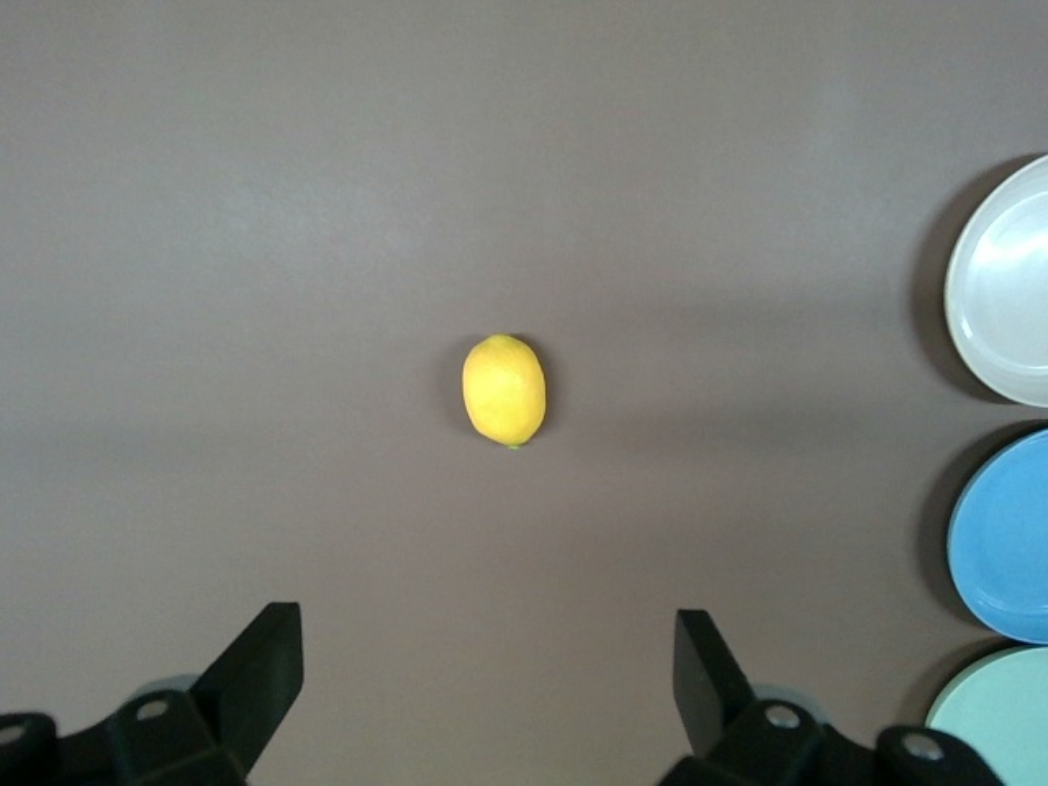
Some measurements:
Please check if the lemon's width goes beyond 0.08 metres.
A: Yes B: No
B
